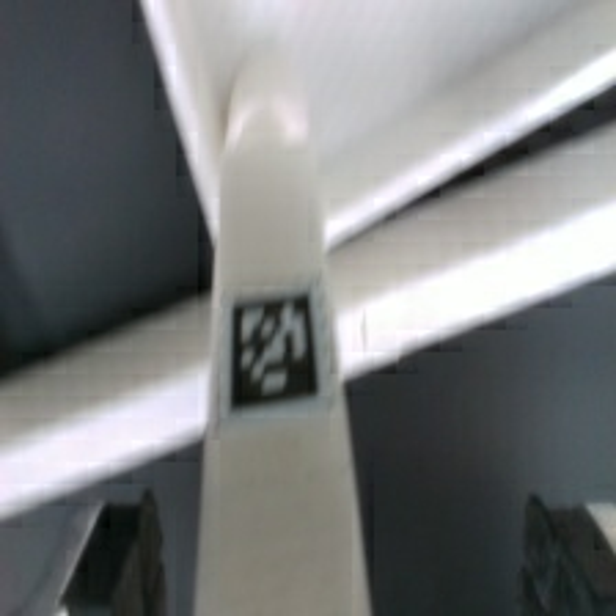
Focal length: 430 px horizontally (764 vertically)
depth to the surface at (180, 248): 20.6 centimeters
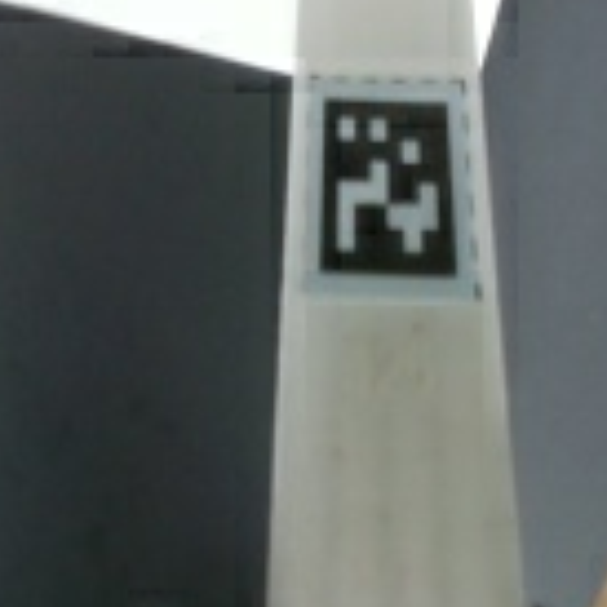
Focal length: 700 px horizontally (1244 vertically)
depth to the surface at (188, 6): 19.6 centimeters
